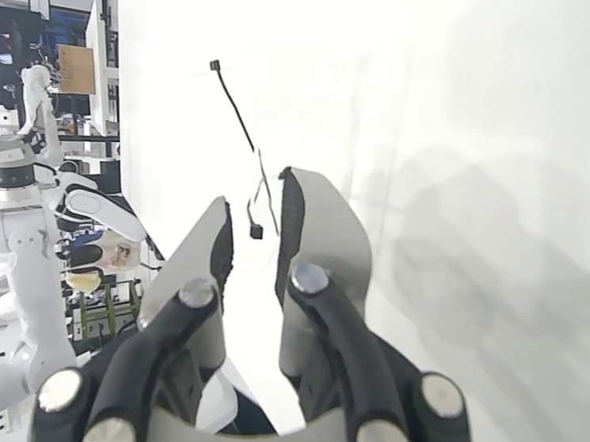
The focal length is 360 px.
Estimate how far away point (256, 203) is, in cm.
23.8
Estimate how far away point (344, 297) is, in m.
0.08
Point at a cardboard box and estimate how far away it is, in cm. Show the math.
Position in the image: (75, 59)
Edges: (75, 46), (78, 93)
Size in the image = sqrt((78 - 75)^2 + (93 - 46)^2) = 47 px
Real size: about 22.8 cm
Depth = focal length * real size / size in the image = 360 * 22.8 / 47 = 174.6 cm
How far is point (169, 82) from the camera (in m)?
0.43
